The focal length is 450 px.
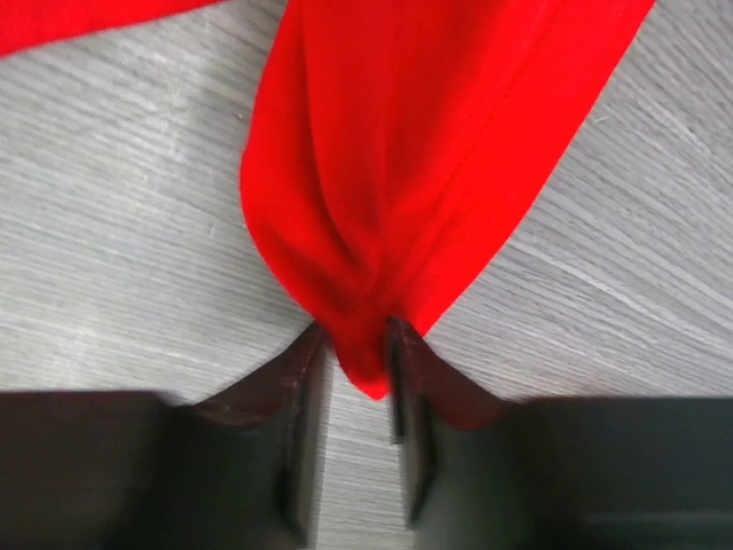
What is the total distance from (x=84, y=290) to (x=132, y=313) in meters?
0.014

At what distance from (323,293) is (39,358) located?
9.1 centimetres

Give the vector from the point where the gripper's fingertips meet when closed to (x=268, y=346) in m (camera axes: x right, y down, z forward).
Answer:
(-0.031, 0.007, 0.003)

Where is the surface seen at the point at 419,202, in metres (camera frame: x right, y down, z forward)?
(0.015, -0.020, 0.127)

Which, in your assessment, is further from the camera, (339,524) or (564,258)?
(339,524)

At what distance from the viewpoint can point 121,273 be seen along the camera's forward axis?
0.420 feet

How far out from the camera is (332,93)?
0.109 m

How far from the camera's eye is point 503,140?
12.6 centimetres

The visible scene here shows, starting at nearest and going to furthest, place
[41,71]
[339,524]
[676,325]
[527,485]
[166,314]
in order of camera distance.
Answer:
[527,485] → [41,71] → [166,314] → [676,325] → [339,524]

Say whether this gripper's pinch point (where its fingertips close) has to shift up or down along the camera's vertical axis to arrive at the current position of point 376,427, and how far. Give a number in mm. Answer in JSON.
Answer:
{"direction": "down", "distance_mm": 46}

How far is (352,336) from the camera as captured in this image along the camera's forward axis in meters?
0.145

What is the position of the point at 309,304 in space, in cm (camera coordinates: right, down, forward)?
(-1.8, 0.9, 13.8)

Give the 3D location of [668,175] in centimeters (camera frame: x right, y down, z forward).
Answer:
(9.9, -3.2, 14.6)

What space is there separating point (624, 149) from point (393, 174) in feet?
0.246

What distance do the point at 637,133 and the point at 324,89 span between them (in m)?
0.096

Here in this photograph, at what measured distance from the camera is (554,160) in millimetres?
133

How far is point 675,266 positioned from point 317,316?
5.38 inches

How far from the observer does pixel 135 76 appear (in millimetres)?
102

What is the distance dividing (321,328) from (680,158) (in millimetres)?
127

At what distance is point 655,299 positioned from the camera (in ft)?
0.582

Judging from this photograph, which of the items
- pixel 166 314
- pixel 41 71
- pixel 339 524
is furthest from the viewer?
pixel 339 524

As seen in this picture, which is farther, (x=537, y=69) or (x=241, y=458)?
(x=537, y=69)

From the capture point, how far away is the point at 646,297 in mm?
176

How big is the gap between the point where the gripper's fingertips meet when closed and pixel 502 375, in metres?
0.071

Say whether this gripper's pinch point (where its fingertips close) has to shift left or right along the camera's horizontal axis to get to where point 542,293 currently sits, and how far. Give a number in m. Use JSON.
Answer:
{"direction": "right", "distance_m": 0.066}

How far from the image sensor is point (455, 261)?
14.3 cm

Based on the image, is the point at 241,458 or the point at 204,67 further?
the point at 204,67
